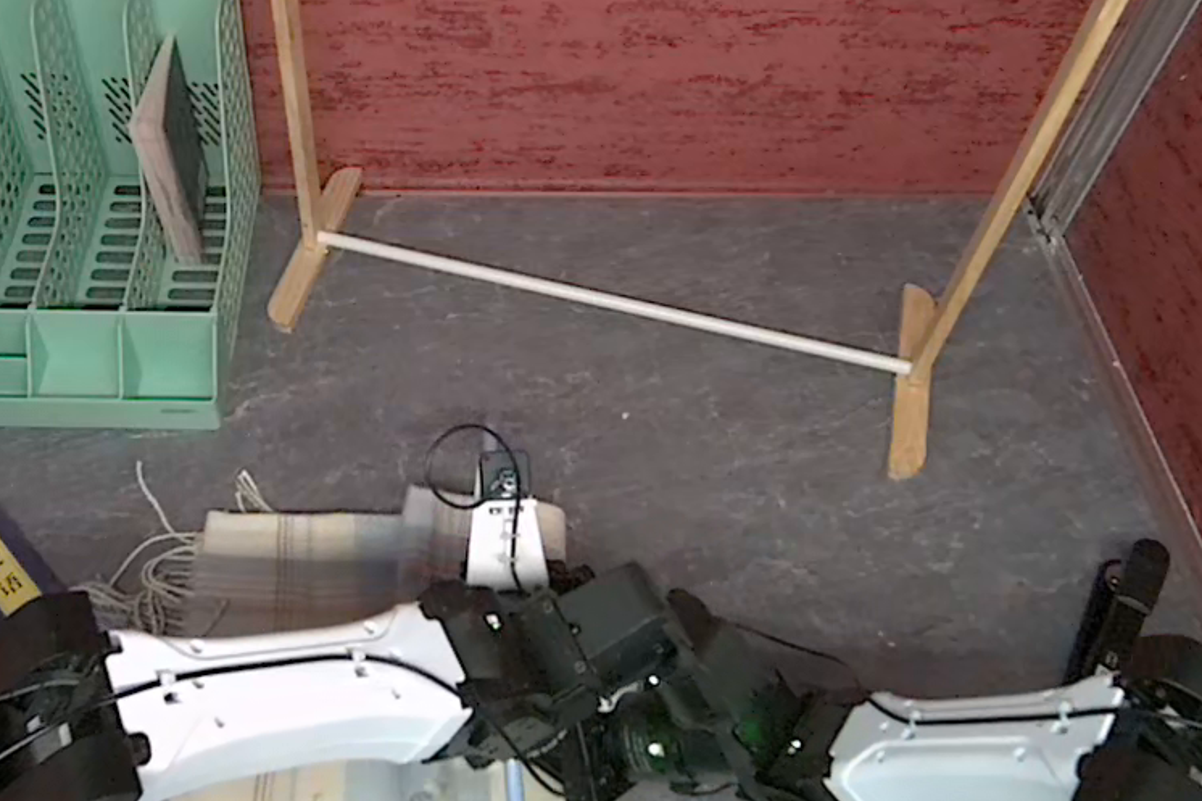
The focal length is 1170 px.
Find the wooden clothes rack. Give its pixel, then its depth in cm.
(326, 195), 122.5 cm
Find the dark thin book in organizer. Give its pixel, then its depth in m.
(165, 132), 1.031 m
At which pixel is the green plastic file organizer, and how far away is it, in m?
(50, 318), 1.046 m
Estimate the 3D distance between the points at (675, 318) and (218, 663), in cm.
70.9
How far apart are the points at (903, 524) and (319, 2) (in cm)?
70.0
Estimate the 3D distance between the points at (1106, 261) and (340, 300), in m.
0.784
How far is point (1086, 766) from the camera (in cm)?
48.6
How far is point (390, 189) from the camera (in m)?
1.271
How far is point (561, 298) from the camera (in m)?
1.135
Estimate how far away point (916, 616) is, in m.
0.941
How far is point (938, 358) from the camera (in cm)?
105.6
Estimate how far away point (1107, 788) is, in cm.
46.8
